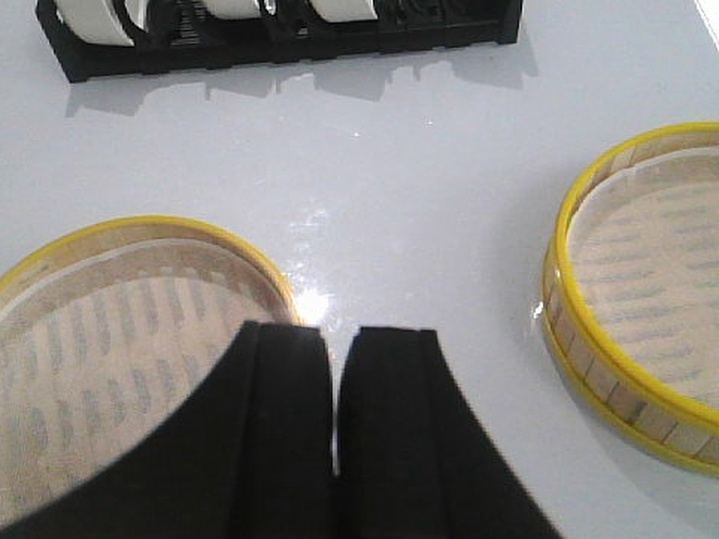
**How far from the camera would you say the spot at column 703, row 535 is? Give it in cm. No need to be exact.**
43cm.

**Relative to the camera, is the spot at column 415, row 391 farther off than the spot at column 333, row 515? Return a boolean.**
True

**need distance the spot at column 470, row 462 to the spot at column 689, row 239
Give it in cm. No need to be exact.**
45cm.

**Give the depth of the spot at column 448, row 347 relative to the camera. Give it in cm. No need to be exact.**
49cm.

